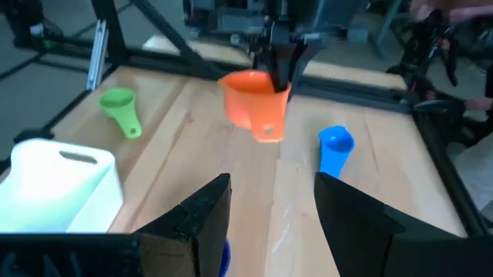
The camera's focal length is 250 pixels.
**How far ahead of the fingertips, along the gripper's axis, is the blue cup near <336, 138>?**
Roughly 35.2cm.

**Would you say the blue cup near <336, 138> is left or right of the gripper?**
I'd say right.

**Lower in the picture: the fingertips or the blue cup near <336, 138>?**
The fingertips are lower in the picture.

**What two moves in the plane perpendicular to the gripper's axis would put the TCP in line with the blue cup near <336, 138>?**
You'd move 15.9cm right and 10.9cm down.

